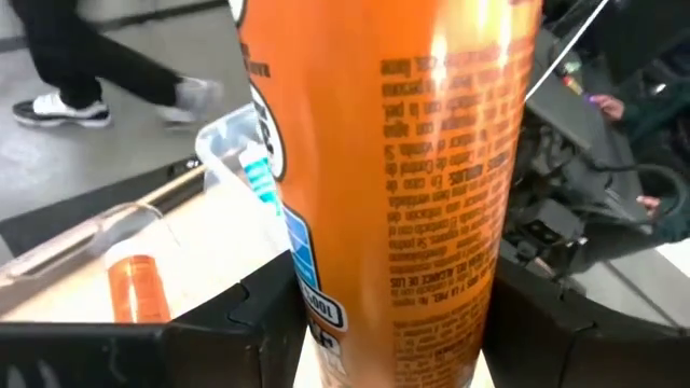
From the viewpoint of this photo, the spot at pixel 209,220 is 51.2 centimeters away.
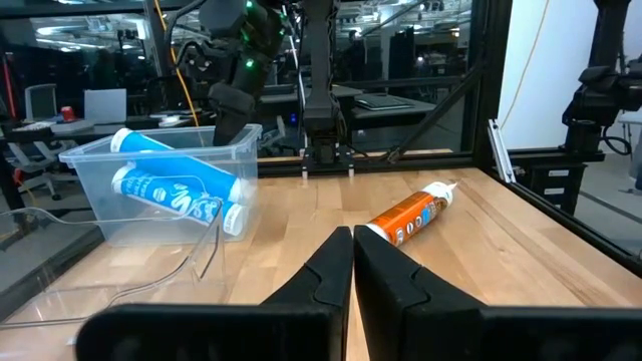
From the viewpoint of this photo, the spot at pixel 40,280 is 41.3 centimeters away.
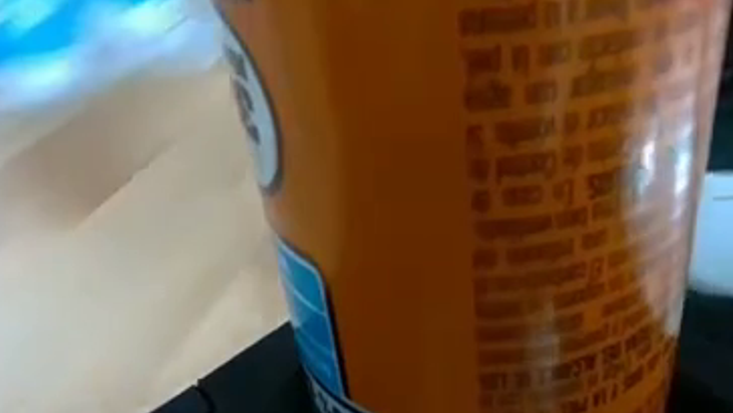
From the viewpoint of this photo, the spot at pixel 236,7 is 6.2 centimeters away.
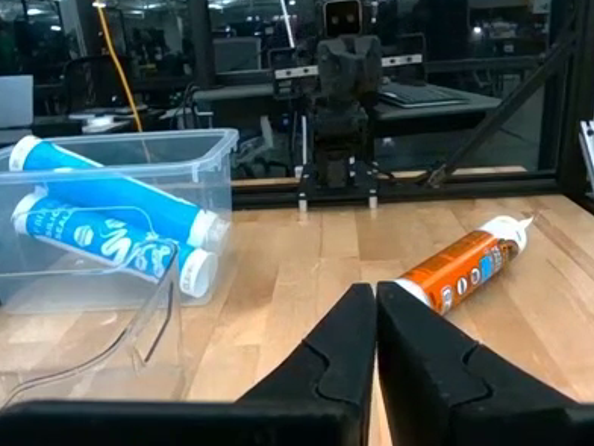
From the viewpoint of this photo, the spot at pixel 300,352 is 7.2 centimeters away.
